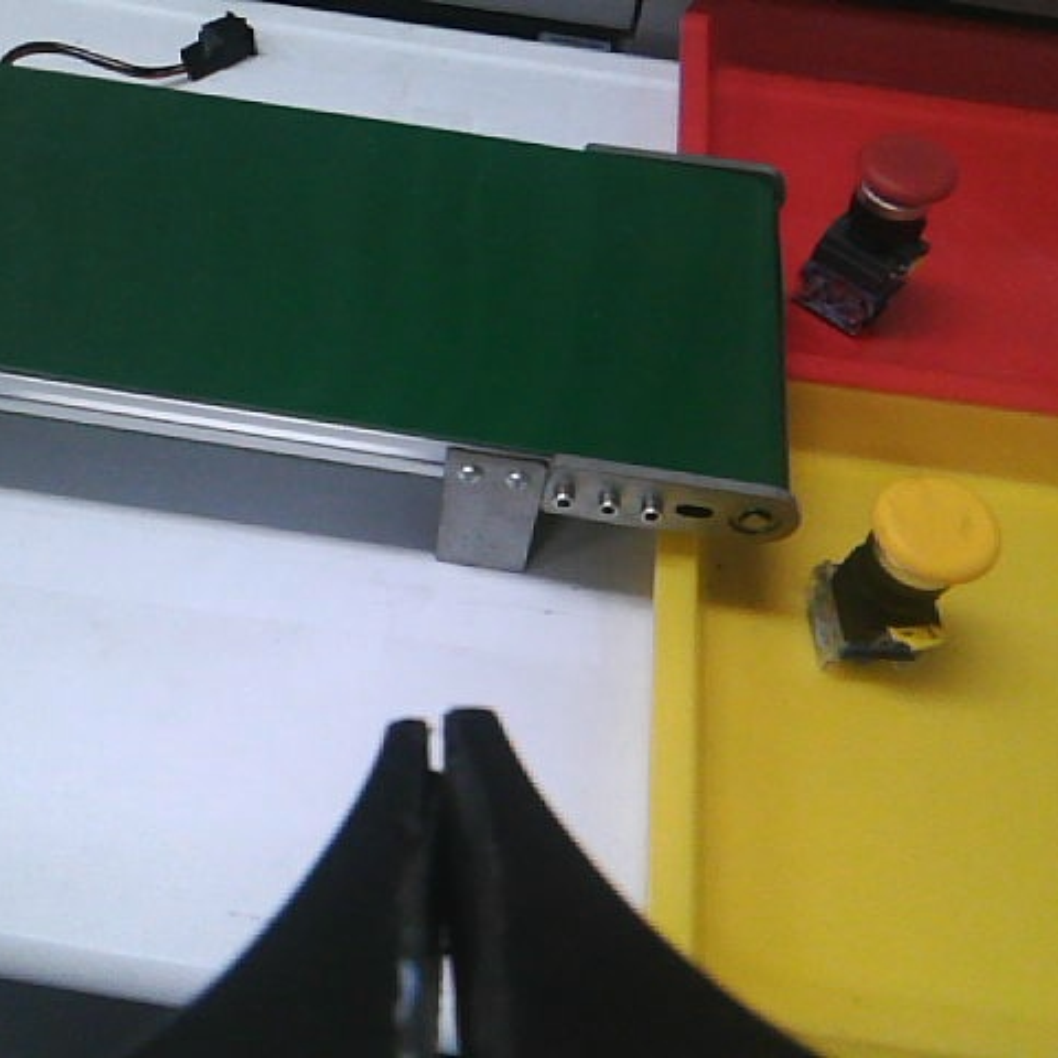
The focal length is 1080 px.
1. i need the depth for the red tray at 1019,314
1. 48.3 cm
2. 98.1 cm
1
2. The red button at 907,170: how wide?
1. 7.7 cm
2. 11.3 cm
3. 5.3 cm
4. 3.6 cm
4
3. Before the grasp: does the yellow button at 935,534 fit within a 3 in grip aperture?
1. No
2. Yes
2
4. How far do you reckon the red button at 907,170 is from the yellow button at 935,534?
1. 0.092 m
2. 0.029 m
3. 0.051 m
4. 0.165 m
4
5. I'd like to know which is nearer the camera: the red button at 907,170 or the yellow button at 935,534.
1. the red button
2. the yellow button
2
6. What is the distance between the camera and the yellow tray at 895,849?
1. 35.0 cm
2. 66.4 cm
1
